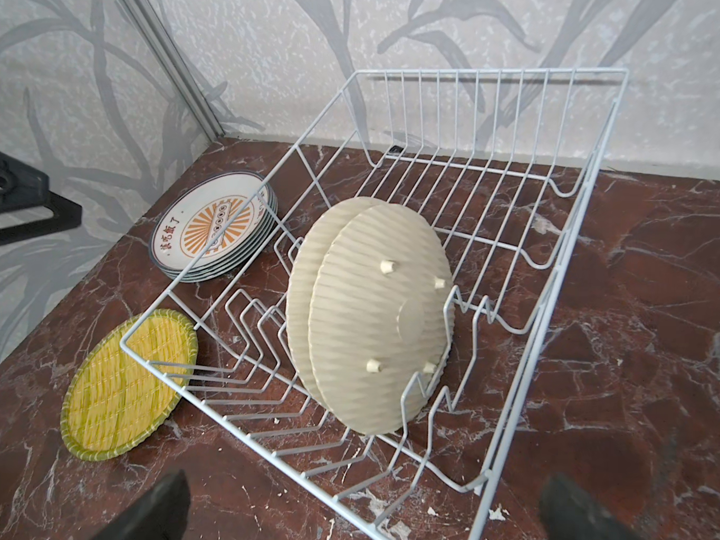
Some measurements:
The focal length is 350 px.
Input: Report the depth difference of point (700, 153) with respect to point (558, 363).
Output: About 9.9 cm
